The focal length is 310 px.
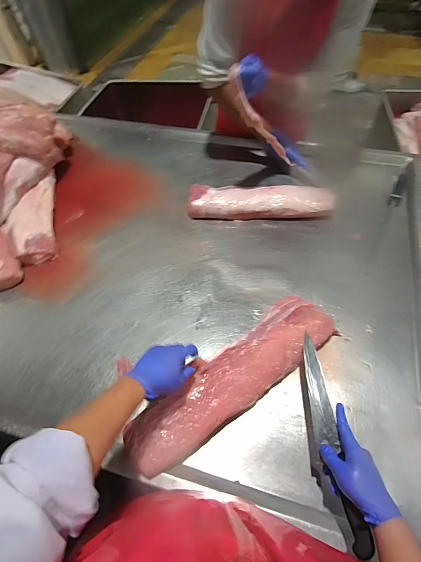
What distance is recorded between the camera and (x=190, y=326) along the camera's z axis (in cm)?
78.2

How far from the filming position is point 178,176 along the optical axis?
1.10 meters

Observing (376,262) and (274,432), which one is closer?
(274,432)

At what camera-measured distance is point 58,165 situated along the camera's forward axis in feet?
3.73

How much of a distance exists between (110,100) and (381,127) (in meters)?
1.49

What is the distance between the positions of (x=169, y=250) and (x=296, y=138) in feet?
2.21

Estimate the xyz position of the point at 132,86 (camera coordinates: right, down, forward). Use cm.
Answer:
(-46.9, -116.3, 184.3)

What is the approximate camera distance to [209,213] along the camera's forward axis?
3.150ft

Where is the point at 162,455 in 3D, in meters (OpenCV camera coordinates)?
(-0.090, 0.325, 0.572)

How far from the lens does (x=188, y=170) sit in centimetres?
111.2

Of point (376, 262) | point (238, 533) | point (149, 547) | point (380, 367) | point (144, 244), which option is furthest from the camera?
point (144, 244)

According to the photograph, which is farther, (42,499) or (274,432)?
(274,432)

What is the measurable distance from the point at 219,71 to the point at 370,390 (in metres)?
0.94

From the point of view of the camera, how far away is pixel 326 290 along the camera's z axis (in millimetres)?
821

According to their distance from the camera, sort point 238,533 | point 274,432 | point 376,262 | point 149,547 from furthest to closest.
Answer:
point 376,262
point 274,432
point 238,533
point 149,547

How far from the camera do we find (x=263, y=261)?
0.89m

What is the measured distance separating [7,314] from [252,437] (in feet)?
2.25

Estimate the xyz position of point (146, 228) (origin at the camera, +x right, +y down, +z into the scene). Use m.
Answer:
(-0.205, -0.167, 0.990)

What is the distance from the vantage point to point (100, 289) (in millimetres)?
862

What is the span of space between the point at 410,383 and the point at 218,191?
2.374 feet

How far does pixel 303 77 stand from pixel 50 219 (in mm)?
863

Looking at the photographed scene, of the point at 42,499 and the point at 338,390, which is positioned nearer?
the point at 42,499

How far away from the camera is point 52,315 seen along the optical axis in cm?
80.3
